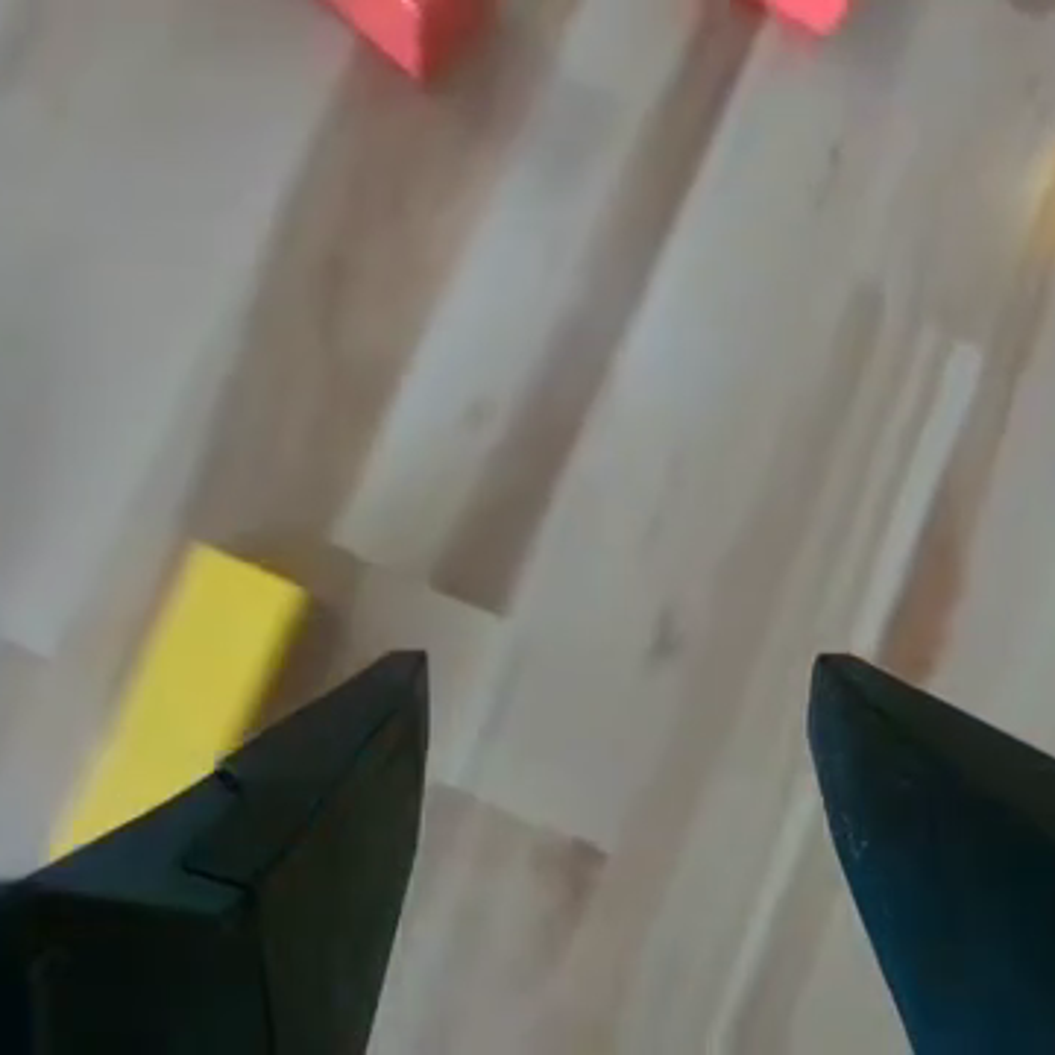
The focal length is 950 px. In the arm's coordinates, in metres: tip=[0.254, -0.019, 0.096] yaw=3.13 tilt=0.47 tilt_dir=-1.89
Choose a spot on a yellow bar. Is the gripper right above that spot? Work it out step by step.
Yellow bar: at (191, 681)
Going straight down, the gripper lands at: (520, 666)
Gap right in the image ≈ -0.070 m
Gap up in the image ≈ -0.002 m
Image right, in the arm's axes = (cos(yaw), sin(yaw)) = (cos(3.13), sin(3.13)) = (-1.000, 0.012)
Image up, in the arm's axes = (-sin(yaw), cos(yaw)) = (-0.012, -1.000)
Move = gap right × image right + gap up × image up = -0.070 × (-1.000, 0.012) + (-0.002) × (-0.012, -1.000) = (0.070, 0.001) m
Target = tip + move = (0.254, -0.019) + (0.070, 0.001) = (0.324, -0.018) m
Distance to move = √(0.070² + 0.001²) = 0.070 m
Lined up (within 0.02 m)? 0.070 ≥ 0.02, so no
